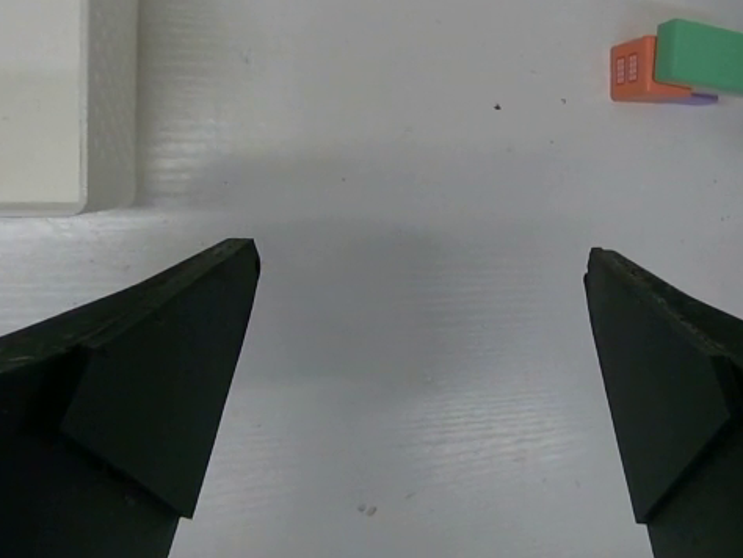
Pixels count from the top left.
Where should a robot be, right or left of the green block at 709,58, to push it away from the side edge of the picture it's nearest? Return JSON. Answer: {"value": "right"}
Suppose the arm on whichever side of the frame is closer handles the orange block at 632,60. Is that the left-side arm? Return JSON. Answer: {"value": "no"}
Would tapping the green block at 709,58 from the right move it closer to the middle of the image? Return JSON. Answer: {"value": "yes"}
